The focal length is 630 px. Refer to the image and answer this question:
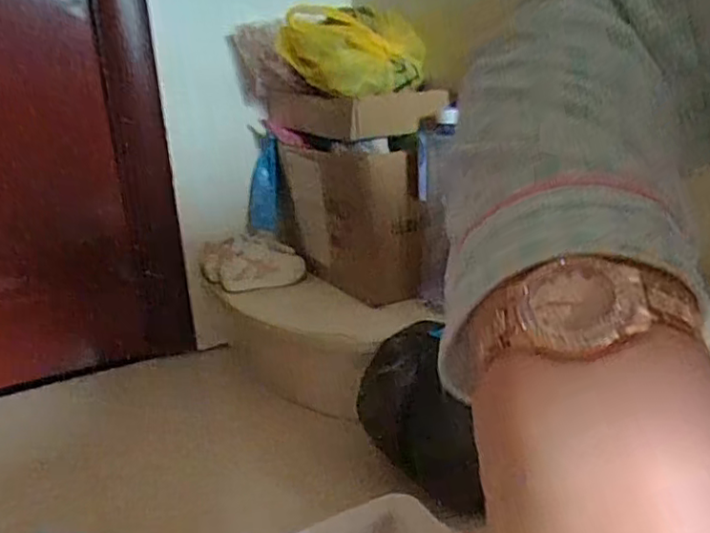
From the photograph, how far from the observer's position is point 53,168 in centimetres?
119.4

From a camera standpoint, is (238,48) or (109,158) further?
(109,158)

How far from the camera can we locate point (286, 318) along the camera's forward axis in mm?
1050

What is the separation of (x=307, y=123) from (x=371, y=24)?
0.20 meters

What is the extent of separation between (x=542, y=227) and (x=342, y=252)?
79.1cm

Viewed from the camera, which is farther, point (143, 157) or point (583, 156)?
point (143, 157)

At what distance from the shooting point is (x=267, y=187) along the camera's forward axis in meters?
1.06

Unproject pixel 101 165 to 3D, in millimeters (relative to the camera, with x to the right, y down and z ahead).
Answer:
(-471, -187, 1196)

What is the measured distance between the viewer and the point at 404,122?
0.90 meters

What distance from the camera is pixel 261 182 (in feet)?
3.54

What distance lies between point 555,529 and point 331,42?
0.81 m

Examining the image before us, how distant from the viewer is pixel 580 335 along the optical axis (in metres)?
0.16

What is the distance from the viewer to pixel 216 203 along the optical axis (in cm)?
130.4

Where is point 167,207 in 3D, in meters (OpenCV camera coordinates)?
(-0.383, -0.120, 1.308)

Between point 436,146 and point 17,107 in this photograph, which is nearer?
point 436,146

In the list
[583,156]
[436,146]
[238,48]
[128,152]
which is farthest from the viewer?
[128,152]

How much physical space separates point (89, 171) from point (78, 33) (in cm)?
29.0

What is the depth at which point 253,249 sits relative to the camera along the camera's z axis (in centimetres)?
103.3

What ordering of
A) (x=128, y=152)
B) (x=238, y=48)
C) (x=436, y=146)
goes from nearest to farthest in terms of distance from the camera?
(x=436, y=146) → (x=238, y=48) → (x=128, y=152)

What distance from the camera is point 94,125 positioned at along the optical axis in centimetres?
111.3

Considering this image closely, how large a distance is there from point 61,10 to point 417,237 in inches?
25.01

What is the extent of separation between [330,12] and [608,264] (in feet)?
2.70

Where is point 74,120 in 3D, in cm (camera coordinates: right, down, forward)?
(-47.5, -24.7, 109.4)
